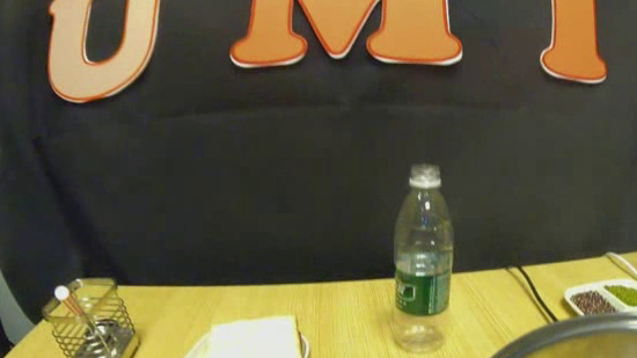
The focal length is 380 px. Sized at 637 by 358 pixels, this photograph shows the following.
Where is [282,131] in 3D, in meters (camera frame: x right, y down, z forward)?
(-0.055, -0.080, 0.546)

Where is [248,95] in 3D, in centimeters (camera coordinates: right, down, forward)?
(-10.6, -14.0, 52.9)

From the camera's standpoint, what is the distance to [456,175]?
1.840 feet

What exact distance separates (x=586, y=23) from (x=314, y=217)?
603 mm

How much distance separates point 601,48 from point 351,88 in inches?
17.71

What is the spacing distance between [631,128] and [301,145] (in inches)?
24.01

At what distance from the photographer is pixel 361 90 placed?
52.1cm

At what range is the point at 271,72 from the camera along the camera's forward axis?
1.700ft

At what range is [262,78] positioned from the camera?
52.1 cm

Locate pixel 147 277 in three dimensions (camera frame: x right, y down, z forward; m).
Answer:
(-0.349, 0.205, 0.662)

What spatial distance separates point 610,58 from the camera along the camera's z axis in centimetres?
47.5

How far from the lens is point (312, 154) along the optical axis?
0.559 m

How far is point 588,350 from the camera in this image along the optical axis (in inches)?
7.27

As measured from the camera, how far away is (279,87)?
1.721 feet

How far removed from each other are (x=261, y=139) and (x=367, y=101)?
168 millimetres

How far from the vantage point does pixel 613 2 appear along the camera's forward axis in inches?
16.86
